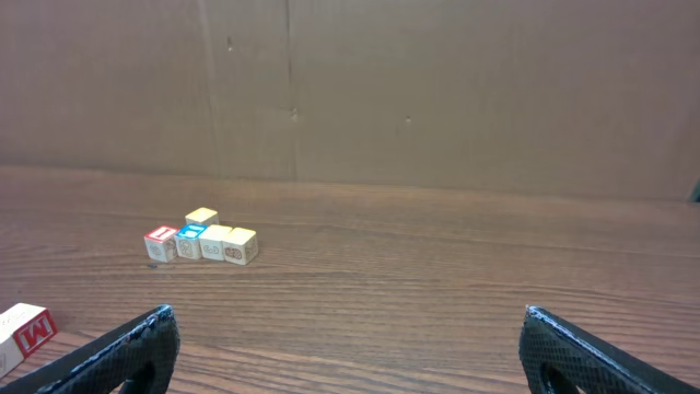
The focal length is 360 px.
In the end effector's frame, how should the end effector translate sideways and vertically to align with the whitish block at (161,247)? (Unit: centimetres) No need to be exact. 22 centimetres to the left / 16 centimetres down
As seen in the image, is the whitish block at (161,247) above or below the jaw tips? above
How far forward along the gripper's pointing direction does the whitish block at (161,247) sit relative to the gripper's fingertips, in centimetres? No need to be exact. roughly 28 centimetres
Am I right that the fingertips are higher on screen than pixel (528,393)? yes
